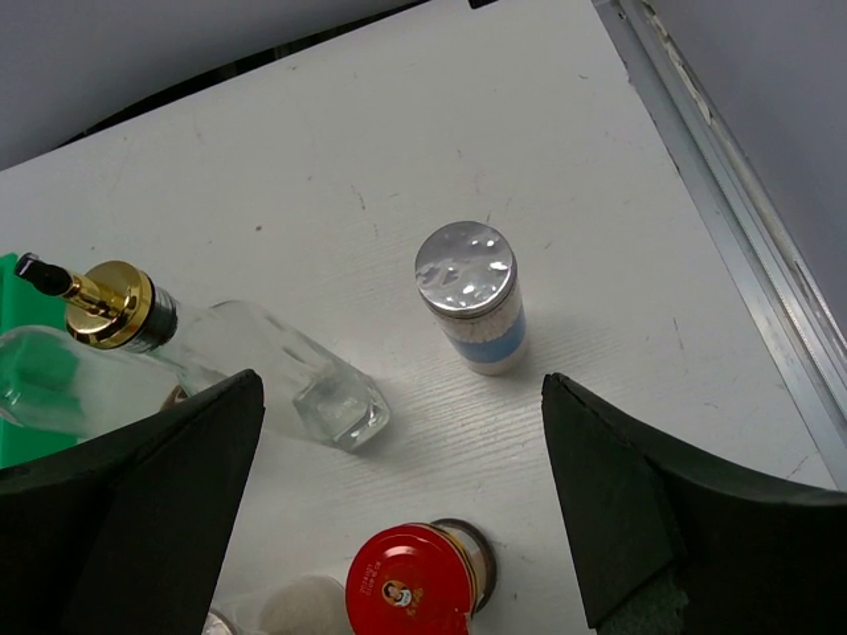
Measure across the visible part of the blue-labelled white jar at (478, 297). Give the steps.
Actual size ≈ 5.2 cm
Edge pixels: (428, 305), (518, 291)
Size in pixels = sqrt((518 - 428)^2 + (305 - 291)^2) = 91 px
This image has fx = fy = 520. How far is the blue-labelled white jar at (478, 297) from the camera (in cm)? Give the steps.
Depth = focal length * actual size / size in pixels = 520 * 5.2 / 91 = 29.7 cm
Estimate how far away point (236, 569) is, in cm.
42.0
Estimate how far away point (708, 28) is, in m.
0.459
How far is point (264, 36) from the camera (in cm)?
61.2
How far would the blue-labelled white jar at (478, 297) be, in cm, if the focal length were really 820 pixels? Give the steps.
Depth = focal length * actual size / size in pixels = 820 * 5.2 / 91 = 46.9 cm
